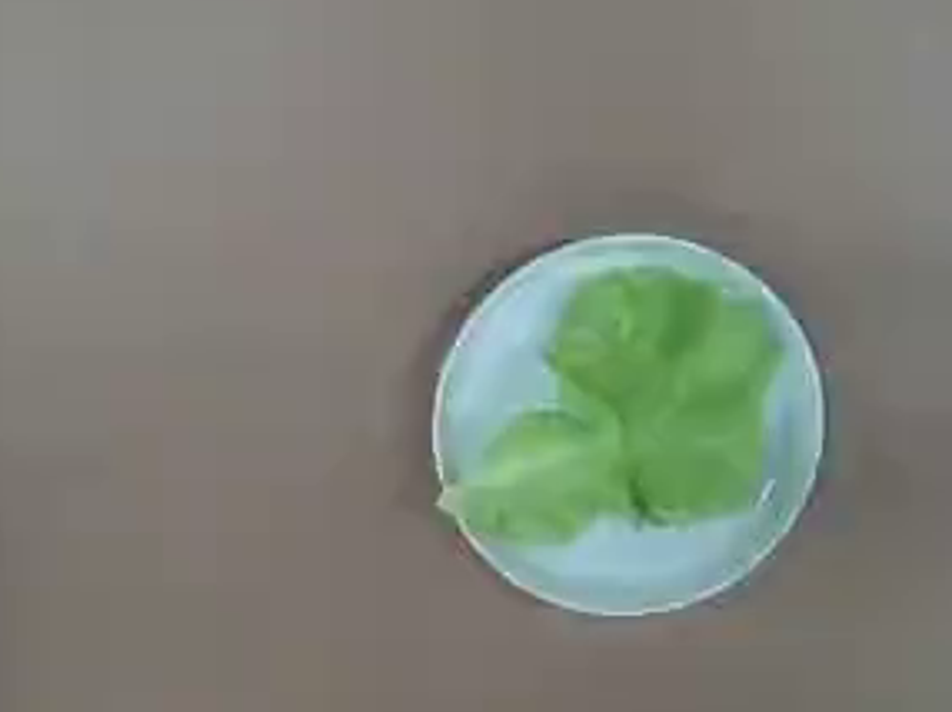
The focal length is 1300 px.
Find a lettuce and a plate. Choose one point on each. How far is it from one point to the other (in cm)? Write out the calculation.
Lettuce: pixel (660, 364), depth ≈ 61.9 cm
Plate: pixel (624, 570), depth ≈ 64.0 cm
Offset across the image ≈ 10.3 cm
Depth offset = 64.0 − 61.9 = 2.1 cm
Distance = √(offset across the image² + depth offset²) = √(10.3² + 2.1²) = 10.5 cm
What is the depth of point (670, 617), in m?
0.65
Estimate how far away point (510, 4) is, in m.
0.60
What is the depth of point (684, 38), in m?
0.60
